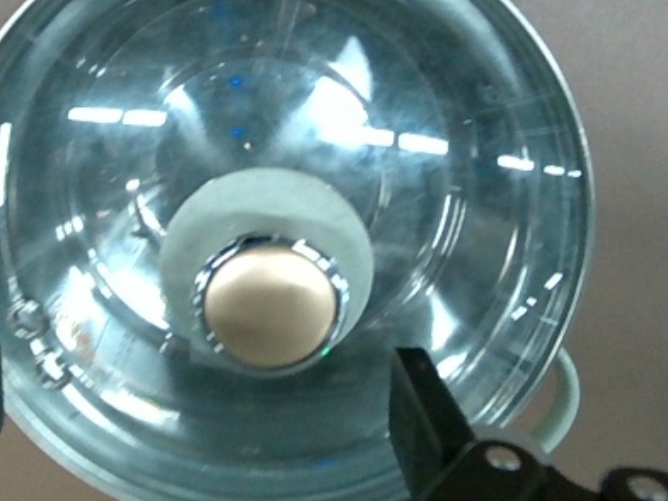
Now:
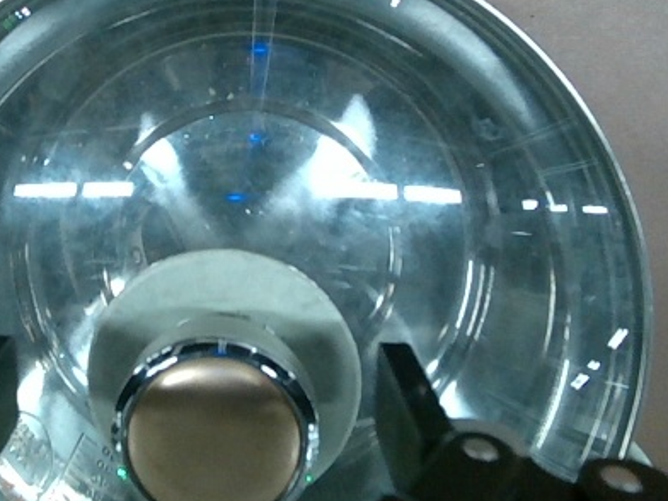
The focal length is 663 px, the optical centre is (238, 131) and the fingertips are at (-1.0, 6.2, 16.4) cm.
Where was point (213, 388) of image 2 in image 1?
[270, 268]
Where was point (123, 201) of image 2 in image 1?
[155, 128]
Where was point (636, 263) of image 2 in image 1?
[585, 213]
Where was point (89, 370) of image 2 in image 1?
[160, 256]
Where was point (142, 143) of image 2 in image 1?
[176, 79]
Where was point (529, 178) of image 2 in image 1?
[511, 136]
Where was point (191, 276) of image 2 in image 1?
[252, 187]
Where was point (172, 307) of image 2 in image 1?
[235, 210]
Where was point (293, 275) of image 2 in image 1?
[331, 192]
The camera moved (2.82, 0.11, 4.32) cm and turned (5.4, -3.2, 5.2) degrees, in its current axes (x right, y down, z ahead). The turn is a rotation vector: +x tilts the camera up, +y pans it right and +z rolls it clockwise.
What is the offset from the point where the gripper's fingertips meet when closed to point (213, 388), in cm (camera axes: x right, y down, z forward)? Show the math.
Match in image 1: (270, 268)
Lens distortion: small
Without the rotation = (270, 268) rotated by (-5.4, 3.2, -5.2) degrees = (324, 330)
Disparity in x = 324 - 213 = 111 px
Pixels from centre = 324 - 238 = 86 px
Depth = (focal length × move right - pixels from centre × move ahead) / disparity = (663 × 2.82 - 86 × 4.32) / 111 = (1869.66 - 371.52) / 111 = 1498.14 / 111 = 13.5 cm
Right of the camera = (x - centre x) × depth / focal length = (213 - 238) × 13.5 / 663 = -0.5 cm
Down from the camera = (y - centre y) × depth / focal length = (388 - 131) × 13.5 / 663 = 5.2 cm
Offset = (right, down, depth) - fingertips = (-0.5, 5.2, 13.5) - (-1.0, 6.2, 16.4) = (0.5, -1.0, -2.9) cm
Would the fingertips close on that exact spot? maybe
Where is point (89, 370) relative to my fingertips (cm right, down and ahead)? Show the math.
Match in image 1: (160, 256)
Lens distortion: small
Without the rotation = (160, 256) rotated by (-5.4, 3.2, -5.2) degrees = (211, 326)
Disparity in x = 211 - 89 = 122 px
Pixels from centre = 211 - 238 = -27 px
Depth = (focal length × move right - pixels from centre × move ahead) / disparity = (663 × 2.82 - (-27) × 4.32) / 122 = (1869.66 - (-116.64)) / 122 = 1986.3 / 122 = 16.3 cm
Right of the camera = (x - centre x) × depth / focal length = (89 - 238) × 16.3 / 663 = -3.7 cm
Down from the camera = (y - centre y) × depth / focal length = (370 - 131) × 16.3 / 663 = 5.9 cm
Offset = (right, down, depth) - fingertips = (-3.7, 5.9, 16.3) - (-1.0, 6.2, 16.4) = (-2.7, -0.3, -0.1) cm
Would the fingertips close on that exact spot? maybe
